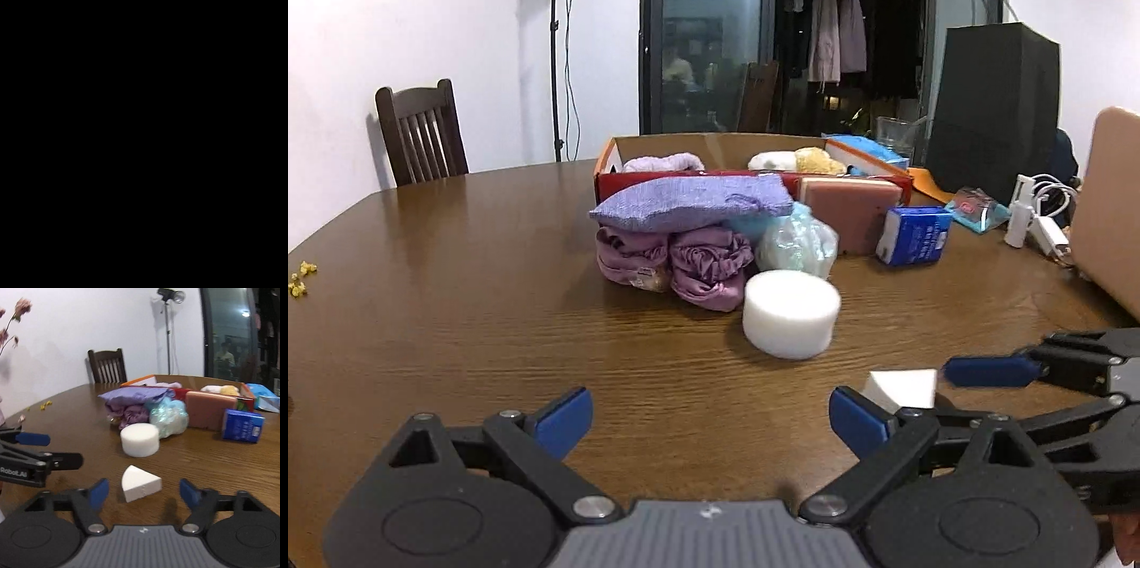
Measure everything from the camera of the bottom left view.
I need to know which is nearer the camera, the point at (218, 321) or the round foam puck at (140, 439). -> Pretty sure it's the round foam puck at (140, 439).
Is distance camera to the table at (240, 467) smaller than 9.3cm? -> no
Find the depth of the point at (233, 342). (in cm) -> Somewhere near 150.4cm.
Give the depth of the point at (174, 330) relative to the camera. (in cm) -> 164.2cm.
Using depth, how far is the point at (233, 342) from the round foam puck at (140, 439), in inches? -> Around 79.6in.
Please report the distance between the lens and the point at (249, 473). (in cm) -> Approximately 17.7cm.
